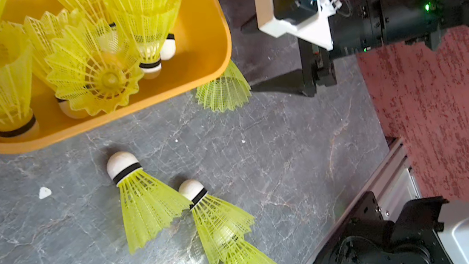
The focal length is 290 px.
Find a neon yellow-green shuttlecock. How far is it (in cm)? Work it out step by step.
Pixel: (222, 95)
Edge pixels: (207, 107), (243, 77)
Size in the image = √((243 − 207)² + (107 − 77)²) = 47 px
Real size ≈ 5.9 cm
Distance = focal length × real size / size in the image = 290 × 5.9 / 47 = 36.4 cm
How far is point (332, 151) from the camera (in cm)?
50.6
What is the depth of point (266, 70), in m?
0.435
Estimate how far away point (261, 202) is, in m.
0.379
